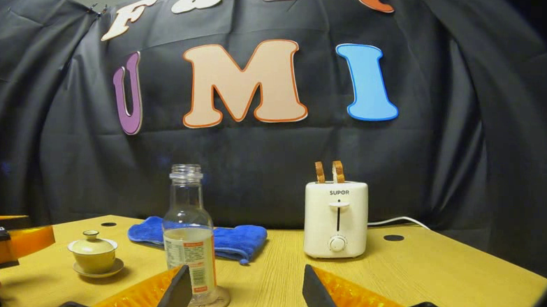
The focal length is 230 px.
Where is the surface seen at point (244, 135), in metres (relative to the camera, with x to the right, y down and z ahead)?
(-0.090, -0.063, 0.682)

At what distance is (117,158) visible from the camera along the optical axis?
714 mm

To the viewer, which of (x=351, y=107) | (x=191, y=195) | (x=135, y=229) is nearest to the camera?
(x=191, y=195)

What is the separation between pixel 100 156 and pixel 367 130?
100.7 centimetres

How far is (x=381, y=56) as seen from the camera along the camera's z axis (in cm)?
65.1

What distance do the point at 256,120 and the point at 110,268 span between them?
1.914 ft

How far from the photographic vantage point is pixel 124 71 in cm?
70.8

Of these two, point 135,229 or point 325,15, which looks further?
point 325,15

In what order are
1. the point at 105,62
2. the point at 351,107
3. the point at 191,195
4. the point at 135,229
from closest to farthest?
the point at 191,195 < the point at 135,229 < the point at 351,107 < the point at 105,62

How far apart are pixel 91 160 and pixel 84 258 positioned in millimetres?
726

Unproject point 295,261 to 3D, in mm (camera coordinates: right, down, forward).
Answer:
(51, 257, 420)

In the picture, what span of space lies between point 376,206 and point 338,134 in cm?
28.1

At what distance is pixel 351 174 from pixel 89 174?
1.045 metres

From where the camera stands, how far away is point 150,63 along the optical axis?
2.360 ft

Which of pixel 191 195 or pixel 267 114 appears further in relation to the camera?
pixel 267 114

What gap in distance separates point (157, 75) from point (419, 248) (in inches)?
40.42

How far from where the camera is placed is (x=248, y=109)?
676 millimetres

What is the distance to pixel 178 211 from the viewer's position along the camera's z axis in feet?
0.808

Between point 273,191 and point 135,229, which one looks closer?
point 135,229

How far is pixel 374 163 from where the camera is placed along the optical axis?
0.634 m

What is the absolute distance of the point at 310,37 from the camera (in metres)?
0.679

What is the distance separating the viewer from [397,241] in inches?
19.18

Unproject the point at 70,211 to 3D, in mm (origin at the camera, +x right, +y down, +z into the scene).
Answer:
(-901, 270, 654)
